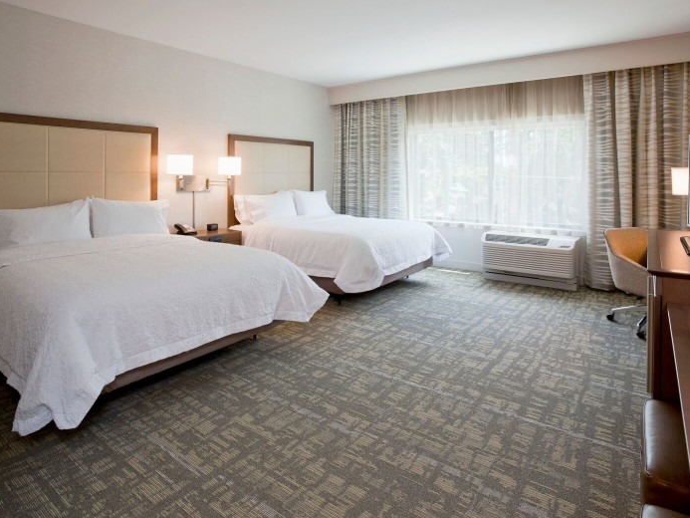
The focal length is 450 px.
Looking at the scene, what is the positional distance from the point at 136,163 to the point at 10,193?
113 centimetres

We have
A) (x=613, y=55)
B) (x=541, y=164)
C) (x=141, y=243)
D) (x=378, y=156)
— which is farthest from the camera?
(x=378, y=156)

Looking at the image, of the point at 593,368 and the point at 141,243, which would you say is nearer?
the point at 593,368

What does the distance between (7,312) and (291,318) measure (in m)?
1.68

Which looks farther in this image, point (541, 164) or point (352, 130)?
point (352, 130)

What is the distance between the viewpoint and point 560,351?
3.32m

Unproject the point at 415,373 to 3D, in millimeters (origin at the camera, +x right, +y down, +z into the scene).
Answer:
(473, 759, 2977)

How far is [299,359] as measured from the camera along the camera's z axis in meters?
3.24

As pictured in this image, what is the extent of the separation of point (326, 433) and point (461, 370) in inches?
45.3

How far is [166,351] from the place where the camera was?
2.64 metres

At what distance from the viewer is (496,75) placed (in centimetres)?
533

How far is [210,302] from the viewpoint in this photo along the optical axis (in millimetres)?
2875

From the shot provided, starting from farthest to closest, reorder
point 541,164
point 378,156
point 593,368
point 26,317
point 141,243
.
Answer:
point 378,156, point 541,164, point 141,243, point 593,368, point 26,317

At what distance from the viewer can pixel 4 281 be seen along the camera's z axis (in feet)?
8.88

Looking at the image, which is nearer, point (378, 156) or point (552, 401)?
point (552, 401)

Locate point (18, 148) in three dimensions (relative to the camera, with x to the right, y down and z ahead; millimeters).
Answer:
(-2710, -915, 3842)

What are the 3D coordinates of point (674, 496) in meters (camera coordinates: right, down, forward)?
(0.84, 0.60, 1.11)

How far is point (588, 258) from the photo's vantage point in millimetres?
5147

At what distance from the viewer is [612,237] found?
3900mm

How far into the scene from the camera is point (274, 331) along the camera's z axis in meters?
3.86

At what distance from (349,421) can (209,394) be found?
2.95ft

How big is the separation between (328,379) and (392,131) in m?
4.54

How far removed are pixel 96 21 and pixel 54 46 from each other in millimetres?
417
